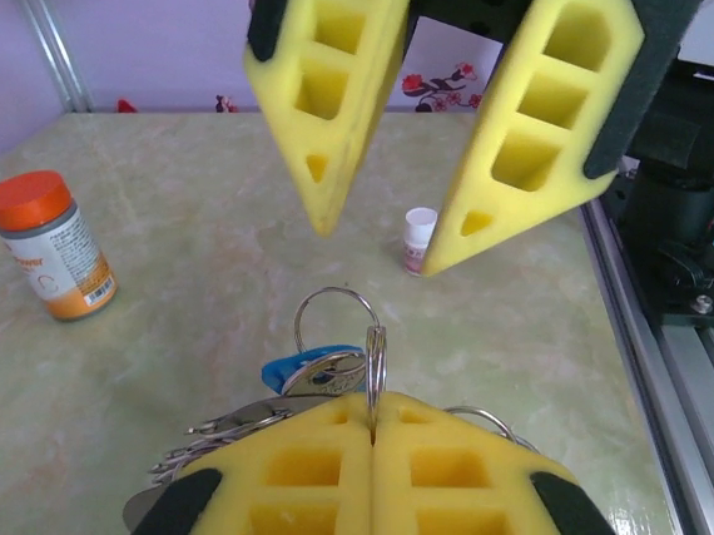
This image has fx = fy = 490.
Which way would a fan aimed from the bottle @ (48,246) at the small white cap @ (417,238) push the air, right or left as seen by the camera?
right
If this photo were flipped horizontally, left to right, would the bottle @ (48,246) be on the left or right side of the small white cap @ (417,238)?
right
